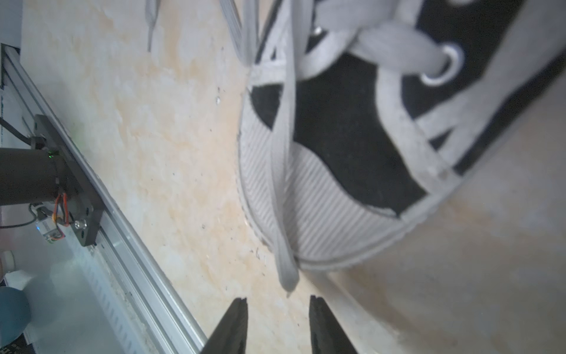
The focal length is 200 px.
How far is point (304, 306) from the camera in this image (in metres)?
0.12

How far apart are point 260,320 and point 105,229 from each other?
0.708 ft

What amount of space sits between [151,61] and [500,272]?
0.26 meters

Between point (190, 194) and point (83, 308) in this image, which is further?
point (83, 308)

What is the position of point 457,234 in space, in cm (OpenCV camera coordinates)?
(7.6, 1.8, 8.5)

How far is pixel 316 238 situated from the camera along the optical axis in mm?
75

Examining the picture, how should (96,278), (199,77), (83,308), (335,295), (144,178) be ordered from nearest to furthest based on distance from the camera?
(335,295), (199,77), (144,178), (96,278), (83,308)

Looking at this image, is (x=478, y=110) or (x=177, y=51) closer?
(x=478, y=110)

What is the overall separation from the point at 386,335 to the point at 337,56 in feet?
0.40

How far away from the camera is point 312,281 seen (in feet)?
0.39

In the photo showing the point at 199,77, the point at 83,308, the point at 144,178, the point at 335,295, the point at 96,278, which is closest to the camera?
the point at 335,295

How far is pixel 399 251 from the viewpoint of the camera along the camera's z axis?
9.5 cm

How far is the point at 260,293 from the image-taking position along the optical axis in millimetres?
138

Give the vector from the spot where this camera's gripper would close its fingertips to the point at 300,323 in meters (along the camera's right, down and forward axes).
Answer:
(0.013, 0.029, 0.030)

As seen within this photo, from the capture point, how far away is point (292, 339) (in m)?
0.13

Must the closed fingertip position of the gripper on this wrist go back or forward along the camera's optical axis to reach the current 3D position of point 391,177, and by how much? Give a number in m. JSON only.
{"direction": "back", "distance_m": 0.034}

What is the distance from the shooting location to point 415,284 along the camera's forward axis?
0.307 ft

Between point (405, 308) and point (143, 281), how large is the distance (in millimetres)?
232

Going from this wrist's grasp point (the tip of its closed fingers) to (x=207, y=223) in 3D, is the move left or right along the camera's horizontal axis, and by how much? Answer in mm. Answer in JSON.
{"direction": "left", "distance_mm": 57}

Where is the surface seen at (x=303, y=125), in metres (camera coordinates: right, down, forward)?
(0.009, -0.021, 0.071)

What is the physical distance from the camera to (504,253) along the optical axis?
0.257ft

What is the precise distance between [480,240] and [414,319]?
4.5 centimetres

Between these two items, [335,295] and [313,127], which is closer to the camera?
[313,127]

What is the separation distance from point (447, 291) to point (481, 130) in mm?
72

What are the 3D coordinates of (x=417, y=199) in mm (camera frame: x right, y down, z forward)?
(41, 3, 59)

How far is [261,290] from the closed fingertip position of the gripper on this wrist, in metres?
0.05

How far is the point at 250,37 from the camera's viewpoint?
12.2 cm
